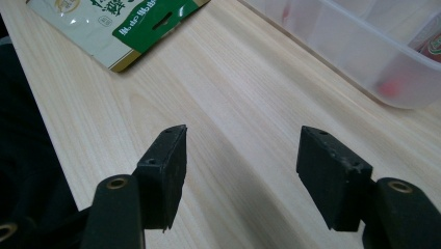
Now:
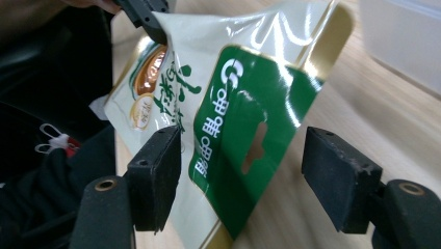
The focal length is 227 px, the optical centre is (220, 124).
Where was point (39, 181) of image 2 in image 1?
out of view
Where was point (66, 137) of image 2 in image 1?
out of view
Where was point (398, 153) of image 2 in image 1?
[229, 32]
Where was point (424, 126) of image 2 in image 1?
[241, 19]
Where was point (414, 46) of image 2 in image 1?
out of view
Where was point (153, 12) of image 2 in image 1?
out of view
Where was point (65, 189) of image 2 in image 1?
out of view
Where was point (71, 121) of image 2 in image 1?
out of view
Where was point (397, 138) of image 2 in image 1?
[229, 26]
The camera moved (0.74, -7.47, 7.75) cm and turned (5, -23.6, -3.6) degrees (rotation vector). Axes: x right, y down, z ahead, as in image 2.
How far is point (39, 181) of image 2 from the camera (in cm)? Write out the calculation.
Same point in image 1: out of view, so can't triangulate
Depth by eye ≈ 28.2 cm
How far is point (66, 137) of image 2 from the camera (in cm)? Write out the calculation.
Same point in image 1: out of view, so can't triangulate
Depth by eye ≈ 100.2 cm
